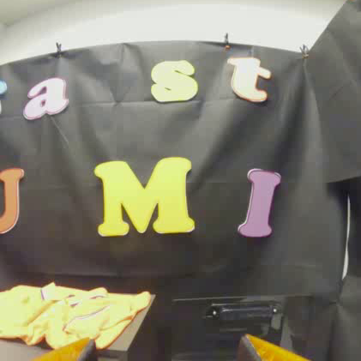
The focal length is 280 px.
How far is it from the yellow clothes at (58, 315) over to the surface at (29, 336)?
A. 16.6 cm B. 25.9 cm C. 10.6 cm
C
The yellow clothes at (58, 315) or the surface at (163, 217), which one's closer?
A. the surface at (163, 217) B. the yellow clothes at (58, 315)
B
For the surface at (227, 183) and the surface at (29, 336), how much farther from the camera is the first?
A. 70.2 cm B. 48.2 cm
A
Can you tell how far the surface at (267, 231) is from the camera?
A. 100.5 cm B. 52.0 cm C. 194.6 cm
A
How far back from the lens is the surface at (278, 264)?
A. 98.7 cm B. 151.5 cm C. 232.6 cm D. 357.0 cm
A
How far off is the surface at (320, 176) from whoever took this picture?
A. 60.5 cm B. 100.2 cm
B
How far is it from the surface at (163, 217) over to the surface at (320, 176)?
A. 64.5 cm B. 32.0 cm C. 15.9 cm D. 7.9 cm
A
How far off is the surface at (260, 169) from whoever took this picture?
A. 104.6 cm B. 180.7 cm C. 60.5 cm
A
